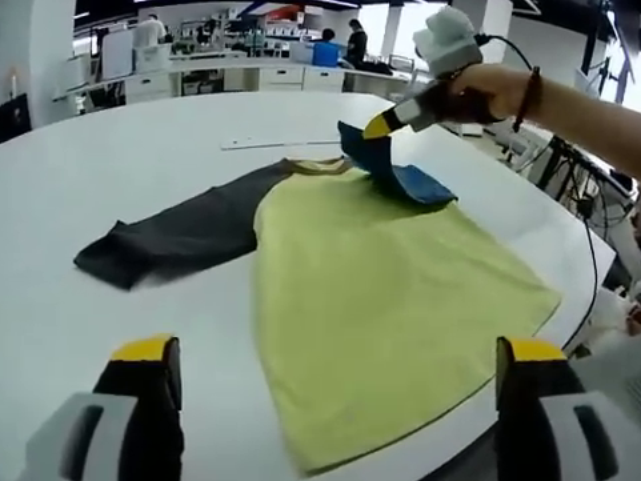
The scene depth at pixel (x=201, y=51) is 162.0 inches.
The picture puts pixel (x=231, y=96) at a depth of 34.9 inches.
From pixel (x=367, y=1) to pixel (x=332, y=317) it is 303.6 inches.
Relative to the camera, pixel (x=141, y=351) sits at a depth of 3.3 inches.
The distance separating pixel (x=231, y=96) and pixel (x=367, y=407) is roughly 40.1 inches.
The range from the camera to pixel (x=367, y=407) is 7.2 inches.
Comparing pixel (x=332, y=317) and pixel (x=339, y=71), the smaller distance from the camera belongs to pixel (x=332, y=317).
